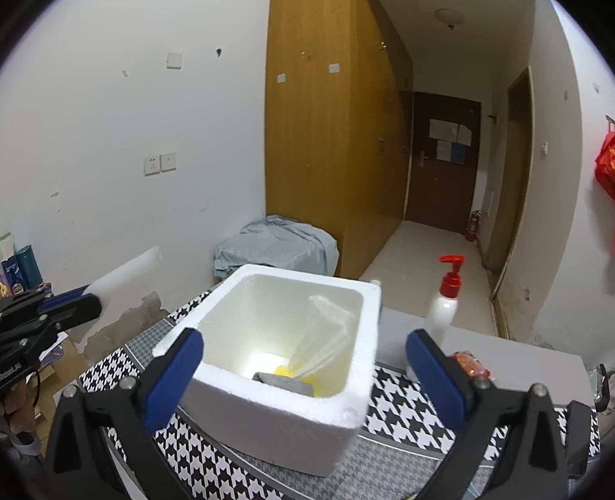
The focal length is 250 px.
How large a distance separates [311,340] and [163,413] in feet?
0.793

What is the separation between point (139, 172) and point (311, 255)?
968mm

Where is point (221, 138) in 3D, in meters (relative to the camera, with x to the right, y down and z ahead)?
(-0.475, -0.623, 1.199)

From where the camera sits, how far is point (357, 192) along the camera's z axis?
60.48 inches

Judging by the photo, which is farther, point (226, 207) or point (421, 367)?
point (226, 207)

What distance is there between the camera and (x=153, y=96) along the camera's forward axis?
2.535 feet

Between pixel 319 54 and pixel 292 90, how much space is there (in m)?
0.292

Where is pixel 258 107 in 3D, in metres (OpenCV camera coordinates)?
(-0.309, -0.920, 1.360)

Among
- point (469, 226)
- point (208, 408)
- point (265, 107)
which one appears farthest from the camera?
point (469, 226)

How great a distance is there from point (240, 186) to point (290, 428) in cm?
145.3

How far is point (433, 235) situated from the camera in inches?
123.27

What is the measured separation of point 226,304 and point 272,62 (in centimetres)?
163.4

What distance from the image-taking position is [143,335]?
375 mm

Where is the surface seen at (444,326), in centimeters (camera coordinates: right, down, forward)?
(17.5, 9.6, 26.5)

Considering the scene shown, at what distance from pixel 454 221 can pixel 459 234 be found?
0.225 m

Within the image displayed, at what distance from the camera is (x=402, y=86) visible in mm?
2197

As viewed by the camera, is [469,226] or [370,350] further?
[469,226]

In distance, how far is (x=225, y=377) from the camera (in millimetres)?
151

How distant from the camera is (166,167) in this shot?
97.0 centimetres

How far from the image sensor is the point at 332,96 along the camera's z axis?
117.0 cm

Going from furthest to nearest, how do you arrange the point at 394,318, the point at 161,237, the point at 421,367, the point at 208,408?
the point at 161,237 → the point at 394,318 → the point at 208,408 → the point at 421,367

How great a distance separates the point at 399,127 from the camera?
90.40 inches

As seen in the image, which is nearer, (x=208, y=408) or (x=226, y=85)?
(x=208, y=408)
